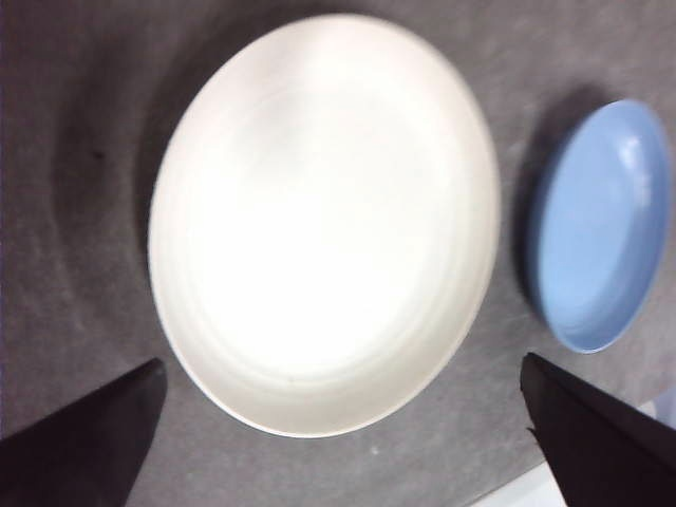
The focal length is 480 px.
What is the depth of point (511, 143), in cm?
33.2
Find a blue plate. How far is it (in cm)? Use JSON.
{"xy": [607, 226], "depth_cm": 41.4}
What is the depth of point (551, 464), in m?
0.107
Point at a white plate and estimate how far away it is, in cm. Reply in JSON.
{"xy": [322, 216], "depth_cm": 25.2}
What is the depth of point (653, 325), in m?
0.528
